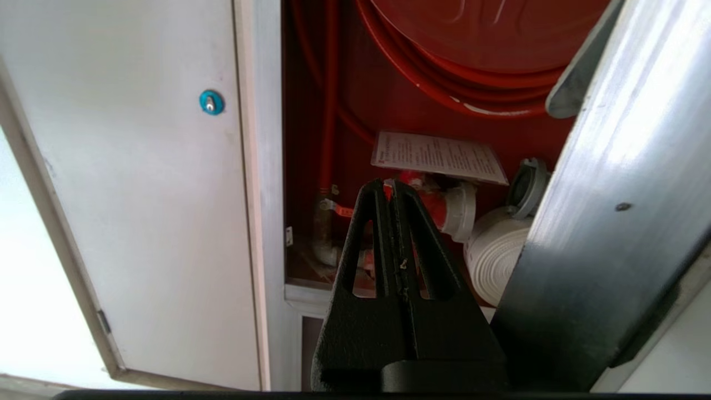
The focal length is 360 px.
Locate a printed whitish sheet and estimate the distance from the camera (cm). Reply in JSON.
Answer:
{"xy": [439, 157], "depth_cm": 53.4}

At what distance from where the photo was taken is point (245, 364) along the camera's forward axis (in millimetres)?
1156

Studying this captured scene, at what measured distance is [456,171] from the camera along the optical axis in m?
0.498

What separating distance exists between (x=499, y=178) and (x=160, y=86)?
0.652m

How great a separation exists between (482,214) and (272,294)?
1.360ft

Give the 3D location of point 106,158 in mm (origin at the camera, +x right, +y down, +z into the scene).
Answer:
(-571, -100, 815)

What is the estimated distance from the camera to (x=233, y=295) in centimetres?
99.8

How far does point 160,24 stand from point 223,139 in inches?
9.10

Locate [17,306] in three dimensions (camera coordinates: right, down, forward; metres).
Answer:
(-1.037, 0.317, 1.095)

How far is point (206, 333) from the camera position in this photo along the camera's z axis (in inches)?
43.33

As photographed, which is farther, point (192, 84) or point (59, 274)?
point (59, 274)

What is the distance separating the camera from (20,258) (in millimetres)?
984

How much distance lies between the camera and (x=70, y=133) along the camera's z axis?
0.794 metres

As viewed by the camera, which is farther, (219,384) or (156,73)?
(219,384)

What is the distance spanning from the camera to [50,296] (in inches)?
41.52

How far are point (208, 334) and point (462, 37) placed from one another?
3.521ft

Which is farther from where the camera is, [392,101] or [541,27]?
[392,101]

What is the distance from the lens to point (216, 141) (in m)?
0.758
